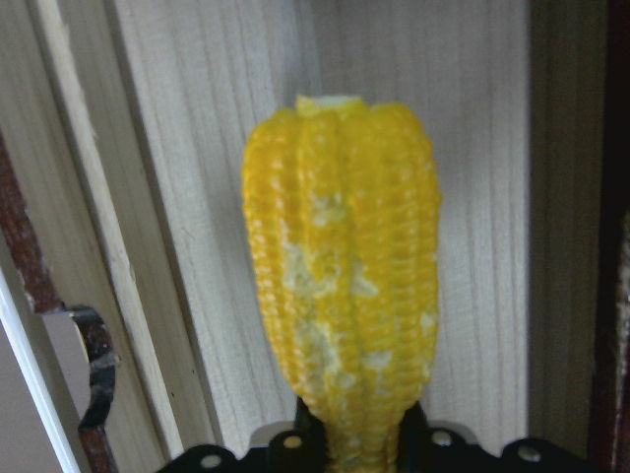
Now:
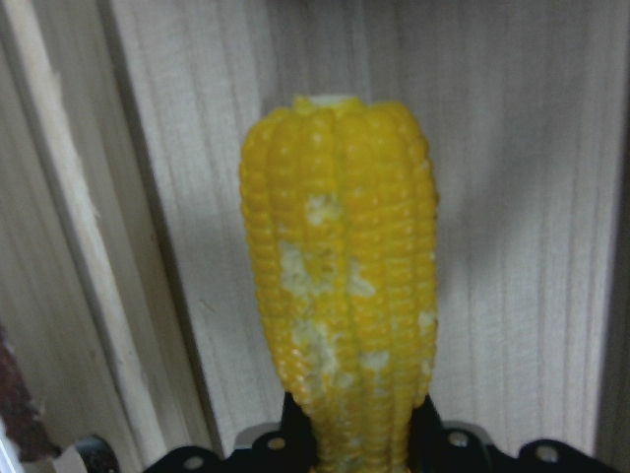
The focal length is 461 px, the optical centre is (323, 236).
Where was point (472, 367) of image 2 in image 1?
hidden
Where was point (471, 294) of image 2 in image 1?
hidden
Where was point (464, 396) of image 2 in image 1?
hidden
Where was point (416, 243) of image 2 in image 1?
moved
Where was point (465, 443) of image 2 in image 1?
on the gripper
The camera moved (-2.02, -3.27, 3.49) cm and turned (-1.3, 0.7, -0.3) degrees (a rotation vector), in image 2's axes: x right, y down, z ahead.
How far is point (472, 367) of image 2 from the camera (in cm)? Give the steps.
In image 1: hidden, so can't triangulate
Depth ≈ 18.6 cm
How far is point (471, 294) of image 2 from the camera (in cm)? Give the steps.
In image 1: hidden, so can't triangulate
Depth ≈ 17.4 cm
